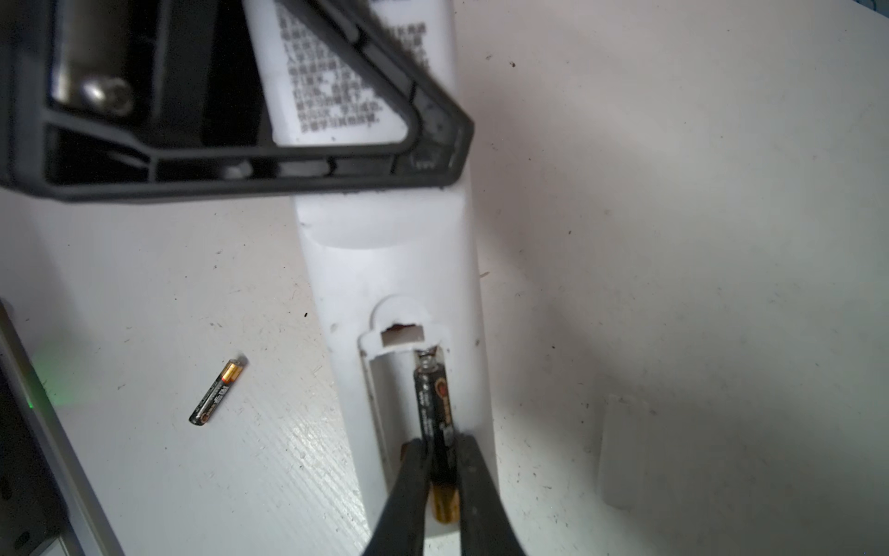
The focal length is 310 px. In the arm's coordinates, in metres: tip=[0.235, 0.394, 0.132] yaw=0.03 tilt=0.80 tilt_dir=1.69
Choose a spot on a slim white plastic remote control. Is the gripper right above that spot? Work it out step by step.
Slim white plastic remote control: at (399, 260)
Going straight down, the gripper lands at: (439, 451)
Offset right in the picture ≈ -0.008 m
Offset up in the picture ≈ 0.047 m
Picture right, in the arm's axes = (cos(yaw), sin(yaw)) = (cos(0.03), sin(0.03)) = (1.000, 0.030)
Picture up, in the arm's axes = (-sin(yaw), cos(yaw)) = (-0.030, 1.000)
Move = offset right · picture right + offset up · picture up = -0.008 · (1.000, 0.030) + 0.047 · (-0.030, 1.000) = (-0.009, 0.047) m
New position = tip + move = (0.235, 0.394) + (-0.009, 0.047) = (0.226, 0.441) m
Distance to move = √((-0.009)² + 0.047²) = 0.048 m
Lined up (within 0.02 m)? 0.048 ≥ 0.02, so no
